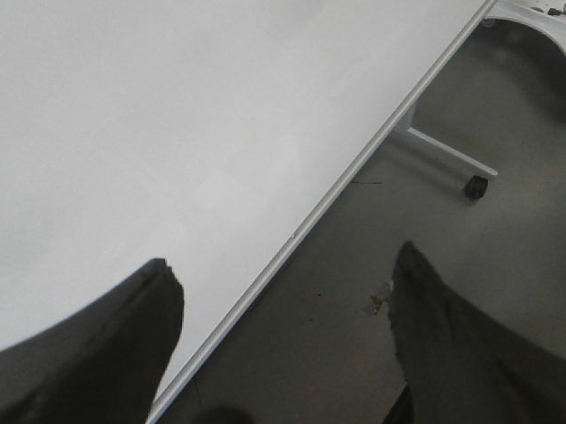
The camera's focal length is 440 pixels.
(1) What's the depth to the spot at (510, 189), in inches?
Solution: 50.8 inches
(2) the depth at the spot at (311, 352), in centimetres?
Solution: 114.1 centimetres
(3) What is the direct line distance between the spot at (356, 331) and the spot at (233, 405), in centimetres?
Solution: 35.4 centimetres
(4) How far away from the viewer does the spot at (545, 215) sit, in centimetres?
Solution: 124.8 centimetres
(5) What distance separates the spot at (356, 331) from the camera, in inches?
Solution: 45.4 inches
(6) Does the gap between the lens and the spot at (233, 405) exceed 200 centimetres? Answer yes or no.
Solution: No
